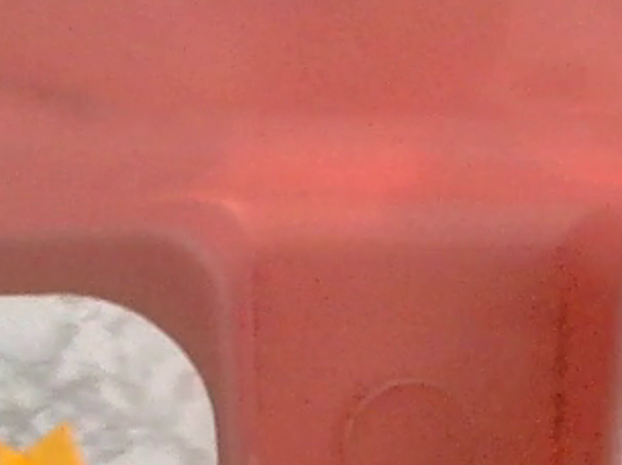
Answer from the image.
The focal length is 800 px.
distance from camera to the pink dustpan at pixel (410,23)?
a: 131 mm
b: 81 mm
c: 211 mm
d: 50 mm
b: 81 mm
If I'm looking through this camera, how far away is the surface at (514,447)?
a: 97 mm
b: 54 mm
b: 54 mm
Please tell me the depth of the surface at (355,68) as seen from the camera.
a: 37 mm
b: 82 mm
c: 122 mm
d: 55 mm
b: 82 mm
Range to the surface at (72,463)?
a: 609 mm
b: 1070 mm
a: 609 mm
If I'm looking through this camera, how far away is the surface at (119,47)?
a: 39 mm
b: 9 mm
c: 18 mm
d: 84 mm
d: 84 mm
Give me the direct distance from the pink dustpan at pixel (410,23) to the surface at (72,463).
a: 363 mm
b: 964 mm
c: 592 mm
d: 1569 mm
c: 592 mm
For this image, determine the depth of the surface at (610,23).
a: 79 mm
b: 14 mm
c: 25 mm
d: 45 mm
a: 79 mm
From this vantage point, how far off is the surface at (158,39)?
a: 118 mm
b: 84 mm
b: 84 mm
